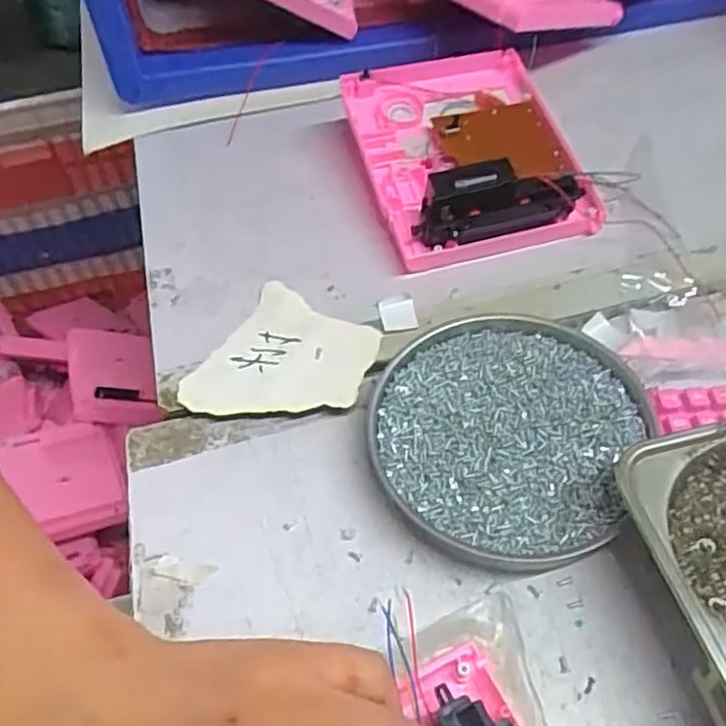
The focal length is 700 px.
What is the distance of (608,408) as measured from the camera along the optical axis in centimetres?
35.0

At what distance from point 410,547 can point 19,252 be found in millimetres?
1112

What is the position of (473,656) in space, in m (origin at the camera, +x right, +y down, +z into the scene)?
(0.041, 0.111, 0.263)

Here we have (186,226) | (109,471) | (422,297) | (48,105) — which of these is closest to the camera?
(422,297)

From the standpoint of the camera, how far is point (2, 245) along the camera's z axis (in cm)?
119.2

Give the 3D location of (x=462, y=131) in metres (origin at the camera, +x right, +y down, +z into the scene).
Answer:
(0.067, -0.157, 0.472)

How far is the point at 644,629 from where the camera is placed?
11.81 inches

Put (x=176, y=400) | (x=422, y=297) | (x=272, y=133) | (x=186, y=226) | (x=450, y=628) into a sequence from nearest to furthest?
(x=450, y=628) < (x=176, y=400) < (x=422, y=297) < (x=186, y=226) < (x=272, y=133)

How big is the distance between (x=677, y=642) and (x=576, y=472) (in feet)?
0.272

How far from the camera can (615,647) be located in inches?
11.76

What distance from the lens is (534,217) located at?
1.391 ft

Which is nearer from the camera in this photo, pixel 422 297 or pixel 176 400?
pixel 176 400

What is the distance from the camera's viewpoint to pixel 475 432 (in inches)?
14.04

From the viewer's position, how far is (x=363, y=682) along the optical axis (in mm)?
230

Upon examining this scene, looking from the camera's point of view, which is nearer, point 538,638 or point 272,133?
point 538,638

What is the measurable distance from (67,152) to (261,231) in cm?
76.0

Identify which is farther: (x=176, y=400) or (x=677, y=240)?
(x=677, y=240)

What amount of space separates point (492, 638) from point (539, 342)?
16.5 centimetres

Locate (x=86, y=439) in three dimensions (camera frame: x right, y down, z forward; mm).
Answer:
(-336, 93, 848)

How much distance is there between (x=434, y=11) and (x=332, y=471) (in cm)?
38.6

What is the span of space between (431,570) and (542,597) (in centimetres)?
5.1

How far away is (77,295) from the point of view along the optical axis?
1.292 metres

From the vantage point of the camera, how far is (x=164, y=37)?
0.580 meters
